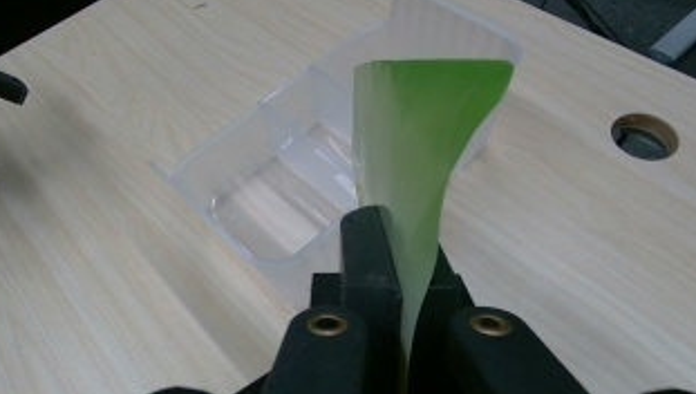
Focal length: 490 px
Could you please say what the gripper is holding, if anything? The gripper is holding a thin, curved piece of material that fades from green to whitish.
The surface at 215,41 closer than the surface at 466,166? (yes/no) no
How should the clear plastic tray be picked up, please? Grip its rim gently, without squeezing hard.
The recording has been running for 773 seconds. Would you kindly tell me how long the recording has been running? The recording has been running for 773 seconds.
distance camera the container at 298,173 399 millimetres
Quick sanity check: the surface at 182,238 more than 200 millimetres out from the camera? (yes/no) yes
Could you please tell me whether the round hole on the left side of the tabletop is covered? The hole is on the right, and uncovered.
